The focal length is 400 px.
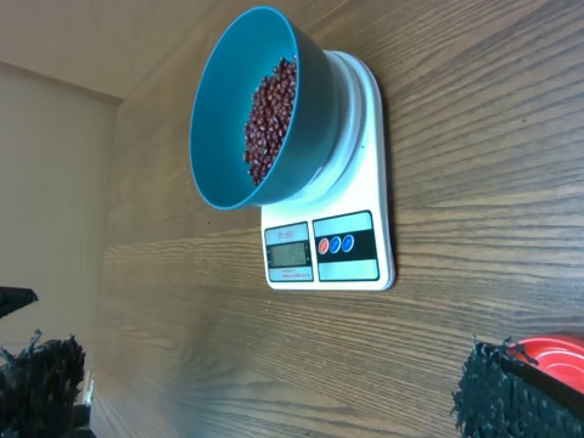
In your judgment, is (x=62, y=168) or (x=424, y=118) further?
(x=62, y=168)

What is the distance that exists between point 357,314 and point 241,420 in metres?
0.22

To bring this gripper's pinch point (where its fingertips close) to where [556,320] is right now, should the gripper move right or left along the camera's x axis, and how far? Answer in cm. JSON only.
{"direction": "right", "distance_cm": 15.4}

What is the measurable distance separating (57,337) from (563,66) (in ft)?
3.33

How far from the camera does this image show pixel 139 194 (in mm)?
805

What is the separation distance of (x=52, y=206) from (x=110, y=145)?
208 mm

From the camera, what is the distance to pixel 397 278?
312 mm

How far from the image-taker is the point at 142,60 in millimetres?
789

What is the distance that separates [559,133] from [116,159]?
944mm

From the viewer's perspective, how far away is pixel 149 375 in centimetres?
66.3

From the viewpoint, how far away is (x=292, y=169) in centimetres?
29.3

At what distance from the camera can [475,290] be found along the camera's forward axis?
26.5cm

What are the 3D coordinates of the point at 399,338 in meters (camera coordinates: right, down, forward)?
(0.082, 0.092, 0.305)

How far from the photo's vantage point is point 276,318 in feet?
1.37

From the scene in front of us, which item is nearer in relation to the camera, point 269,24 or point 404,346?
point 404,346

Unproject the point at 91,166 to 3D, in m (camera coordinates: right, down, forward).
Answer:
(-0.497, -0.131, 0.957)

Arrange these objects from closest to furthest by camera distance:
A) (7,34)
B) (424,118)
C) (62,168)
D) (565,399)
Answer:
(565,399) < (424,118) < (7,34) < (62,168)

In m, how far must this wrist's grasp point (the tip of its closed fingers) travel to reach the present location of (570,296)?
0.21

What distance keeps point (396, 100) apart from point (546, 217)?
149 mm

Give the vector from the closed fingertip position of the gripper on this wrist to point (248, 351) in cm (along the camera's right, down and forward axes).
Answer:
(-4.6, 11.7, 35.6)

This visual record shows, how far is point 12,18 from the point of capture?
2.205ft

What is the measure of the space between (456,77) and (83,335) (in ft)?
3.15

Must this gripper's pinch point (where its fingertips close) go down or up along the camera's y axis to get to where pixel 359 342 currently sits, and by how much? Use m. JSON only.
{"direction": "down", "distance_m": 0.069}

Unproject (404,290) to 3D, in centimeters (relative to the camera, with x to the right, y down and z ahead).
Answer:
(8.6, 5.5, 30.6)

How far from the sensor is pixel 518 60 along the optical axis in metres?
0.26

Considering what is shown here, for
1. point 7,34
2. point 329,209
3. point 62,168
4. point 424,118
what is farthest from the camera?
point 62,168

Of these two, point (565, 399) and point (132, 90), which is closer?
point (565, 399)
